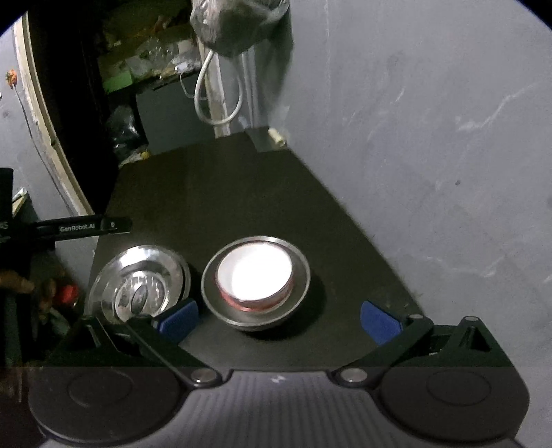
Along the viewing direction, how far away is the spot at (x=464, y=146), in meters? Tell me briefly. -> The camera is separated from the spot at (x=464, y=146) by 0.181 meters.
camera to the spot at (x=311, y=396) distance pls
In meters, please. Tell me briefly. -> The z-distance from the camera to the spot at (x=311, y=396) is 0.048 meters.
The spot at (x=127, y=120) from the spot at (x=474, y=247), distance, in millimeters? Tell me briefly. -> The estimated distance from the spot at (x=474, y=247) to the spot at (x=127, y=120) is 2092 millimeters.
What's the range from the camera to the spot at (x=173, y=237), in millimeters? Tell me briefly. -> The spot at (x=173, y=237) lies at roughly 425 millimeters from the camera.
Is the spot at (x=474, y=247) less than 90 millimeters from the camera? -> No
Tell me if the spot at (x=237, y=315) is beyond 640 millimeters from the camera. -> No
